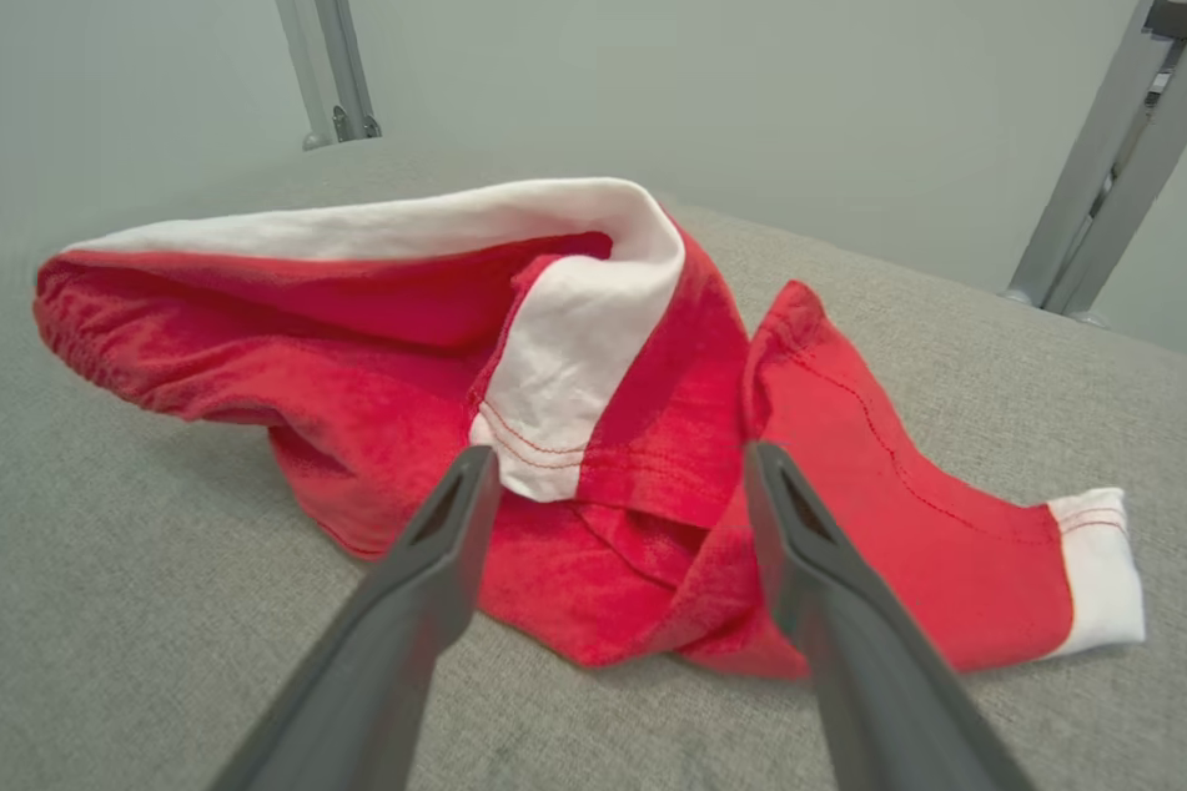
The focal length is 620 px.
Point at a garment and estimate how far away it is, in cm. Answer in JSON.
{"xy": [610, 429], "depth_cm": 19.1}
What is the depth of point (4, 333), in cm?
32.3
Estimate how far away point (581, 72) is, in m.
0.740
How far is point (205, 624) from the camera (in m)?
0.197
